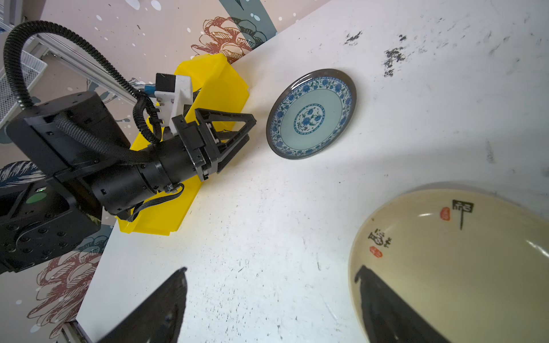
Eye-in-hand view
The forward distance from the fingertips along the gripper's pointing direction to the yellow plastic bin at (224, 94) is 36 centimetres.
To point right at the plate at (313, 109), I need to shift 6 centimetres to the right and 3 centimetres up.
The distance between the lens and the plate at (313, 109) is 31 centimetres.
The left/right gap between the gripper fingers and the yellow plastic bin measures 11 centimetres to the left.
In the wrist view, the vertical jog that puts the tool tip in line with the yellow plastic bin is 4 centimetres up.
